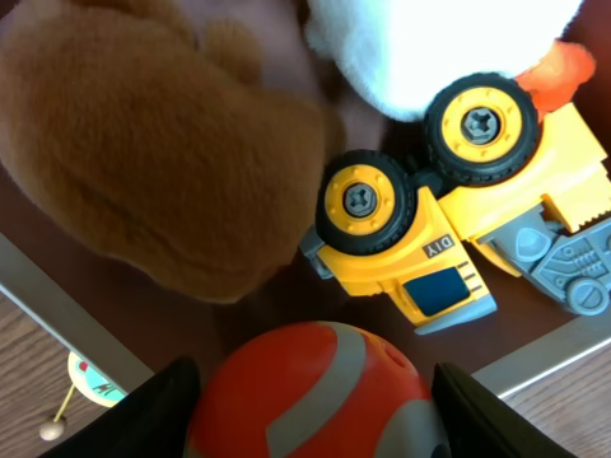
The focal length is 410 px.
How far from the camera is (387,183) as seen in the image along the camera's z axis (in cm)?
12.9

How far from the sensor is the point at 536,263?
0.13 m

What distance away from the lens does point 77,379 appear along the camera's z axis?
0.728ft

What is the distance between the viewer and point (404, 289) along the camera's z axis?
0.445 feet

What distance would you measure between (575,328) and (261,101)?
4.71 inches

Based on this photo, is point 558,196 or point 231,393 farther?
point 558,196

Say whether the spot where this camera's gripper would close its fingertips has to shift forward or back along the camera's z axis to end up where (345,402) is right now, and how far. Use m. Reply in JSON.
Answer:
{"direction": "back", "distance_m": 0.020}

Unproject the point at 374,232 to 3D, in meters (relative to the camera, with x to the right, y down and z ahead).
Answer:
(0.022, 0.001, 0.131)

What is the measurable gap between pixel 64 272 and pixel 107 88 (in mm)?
56

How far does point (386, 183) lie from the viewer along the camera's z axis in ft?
0.42

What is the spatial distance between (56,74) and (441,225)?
0.11 metres

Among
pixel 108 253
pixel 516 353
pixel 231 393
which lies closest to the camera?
pixel 231 393

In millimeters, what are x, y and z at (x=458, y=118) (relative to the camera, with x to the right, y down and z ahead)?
(46, -33, 122)

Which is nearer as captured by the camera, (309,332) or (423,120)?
(309,332)

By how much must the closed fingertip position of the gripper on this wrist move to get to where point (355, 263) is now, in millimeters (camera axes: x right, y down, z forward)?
(15, -22, 41)

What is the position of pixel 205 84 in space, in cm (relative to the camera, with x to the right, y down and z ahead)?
(-2.6, -3.8, 10.9)

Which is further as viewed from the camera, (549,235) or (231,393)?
(549,235)

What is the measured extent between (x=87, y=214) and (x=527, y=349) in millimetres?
137

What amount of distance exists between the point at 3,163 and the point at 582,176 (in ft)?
0.53

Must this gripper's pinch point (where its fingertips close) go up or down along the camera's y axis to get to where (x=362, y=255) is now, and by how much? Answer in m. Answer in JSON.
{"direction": "up", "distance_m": 0.026}

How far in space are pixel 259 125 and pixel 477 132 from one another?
0.06 m

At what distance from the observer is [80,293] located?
124 mm

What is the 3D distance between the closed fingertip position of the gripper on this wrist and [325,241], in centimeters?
5.2

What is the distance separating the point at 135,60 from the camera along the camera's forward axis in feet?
0.34

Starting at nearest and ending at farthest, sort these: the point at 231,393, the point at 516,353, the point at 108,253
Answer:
1. the point at 231,393
2. the point at 108,253
3. the point at 516,353

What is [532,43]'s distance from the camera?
4.56 inches

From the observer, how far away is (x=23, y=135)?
10.2cm
